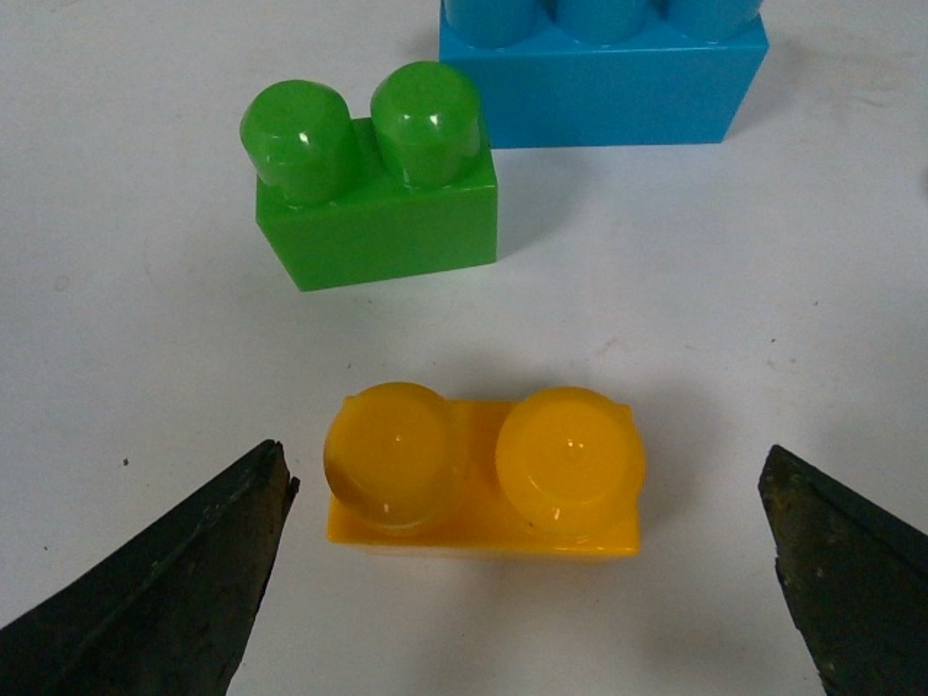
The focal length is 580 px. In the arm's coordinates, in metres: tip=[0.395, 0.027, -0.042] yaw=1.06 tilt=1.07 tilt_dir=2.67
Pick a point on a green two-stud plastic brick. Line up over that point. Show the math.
Green two-stud plastic brick: at (379, 196)
Where the gripper would land: (520, 461)
Offset right in the image: about -0.033 m
Offset up in the image: about 0.072 m
Image right, in the arm's axes = (cos(yaw), sin(yaw)) = (cos(1.06), sin(1.06)) = (0.489, 0.872)
Image up, in the arm's axes = (-sin(yaw), cos(yaw)) = (-0.872, 0.489)
Move = offset right * image right + offset up * image up = -0.033 * (0.489, 0.872) + 0.072 * (-0.872, 0.489) = (-0.079, 0.006) m
New position = tip + move = (0.395, 0.027) + (-0.079, 0.006) = (0.316, 0.033) m
Length of the move = sqrt((-0.079)^2 + 0.006^2) = 0.079 m
Already lined up (within 0.02 m)? 0.079 >= 0.02, so no
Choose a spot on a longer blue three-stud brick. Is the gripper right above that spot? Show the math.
Longer blue three-stud brick: at (602, 74)
Where the gripper would land: (520, 461)
Offset right in the image: about 0.029 m
Offset up in the image: about 0.124 m
Image right, in the arm's axes = (cos(yaw), sin(yaw)) = (cos(1.06), sin(1.06)) = (0.489, 0.872)
Image up, in the arm's axes = (-sin(yaw), cos(yaw)) = (-0.872, 0.489)
Move = offset right * image right + offset up * image up = 0.029 * (0.489, 0.872) + 0.124 * (-0.872, 0.489) = (-0.094, 0.086) m
New position = tip + move = (0.395, 0.027) + (-0.094, 0.086) = (0.301, 0.113) m
Length of the move = sqrt((-0.094)^2 + 0.086^2) = 0.127 m
Lined up (within 0.02 m)? 0.127 >= 0.02, so no
